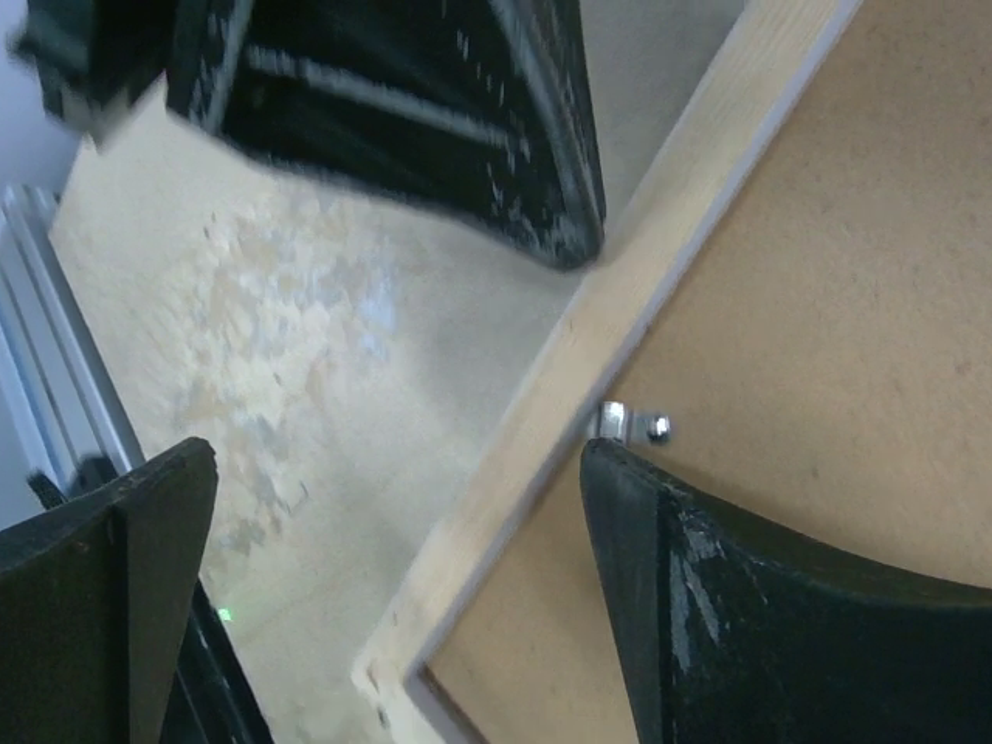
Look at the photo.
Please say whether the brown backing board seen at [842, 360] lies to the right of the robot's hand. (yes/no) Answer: yes
